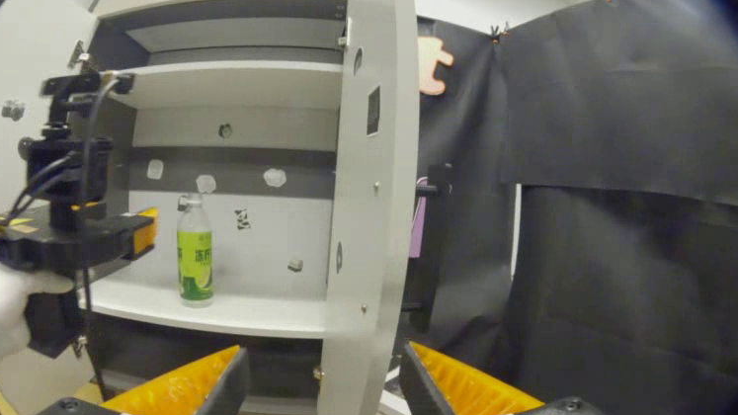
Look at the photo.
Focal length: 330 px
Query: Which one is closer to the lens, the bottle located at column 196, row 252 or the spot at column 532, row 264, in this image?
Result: the bottle located at column 196, row 252
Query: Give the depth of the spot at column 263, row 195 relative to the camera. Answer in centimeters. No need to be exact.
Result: 69 cm
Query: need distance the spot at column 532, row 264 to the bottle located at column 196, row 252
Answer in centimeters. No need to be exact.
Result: 95 cm
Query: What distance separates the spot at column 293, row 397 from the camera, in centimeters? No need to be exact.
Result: 50 cm
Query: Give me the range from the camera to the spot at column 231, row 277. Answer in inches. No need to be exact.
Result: 27 in
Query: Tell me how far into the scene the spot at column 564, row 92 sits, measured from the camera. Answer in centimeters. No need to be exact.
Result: 77 cm
